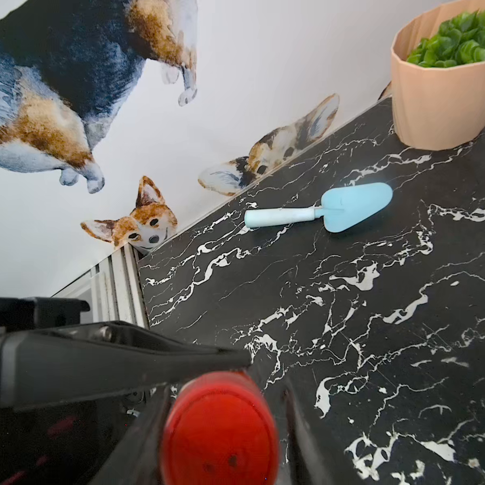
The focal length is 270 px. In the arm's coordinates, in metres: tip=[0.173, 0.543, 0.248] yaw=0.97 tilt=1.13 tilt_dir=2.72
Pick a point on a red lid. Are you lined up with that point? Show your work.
Red lid: pixel (218, 437)
Going straight down, the gripper lands at: (231, 400)
Gap right in the image ≈ 0.001 m
Gap up in the image ≈ -0.010 m
Image right, in the arm's axes = (cos(yaw), sin(yaw)) = (cos(0.97), sin(0.97)) = (0.565, 0.825)
Image up, in the arm's axes = (-sin(yaw), cos(yaw)) = (-0.825, 0.565)
Move = gap right × image right + gap up × image up = 0.001 × (0.565, 0.825) + (-0.010) × (-0.825, 0.565) = (0.009, -0.005) m
Goal = tip + move = (0.173, 0.543) + (0.009, -0.005) = (0.182, 0.538) m
Length of the move = √(0.009² + (-0.005)²) = 0.010 m
Lined up (within 0.02 m)? 0.010 < 0.02, so yes
